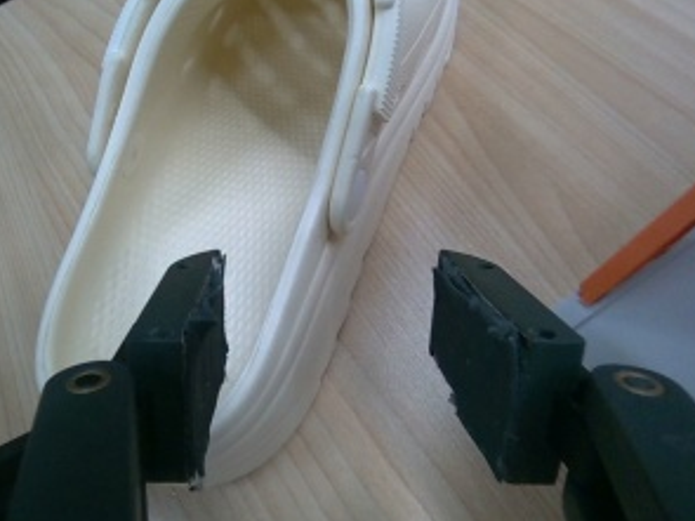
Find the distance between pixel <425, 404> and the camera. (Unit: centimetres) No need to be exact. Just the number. 17
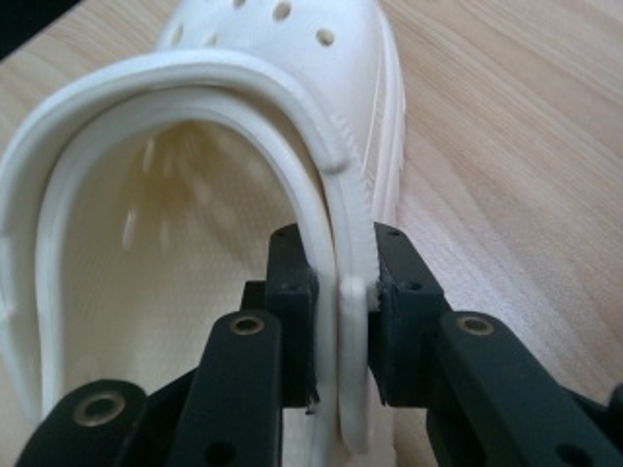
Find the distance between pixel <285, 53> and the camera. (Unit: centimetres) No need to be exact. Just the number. 12
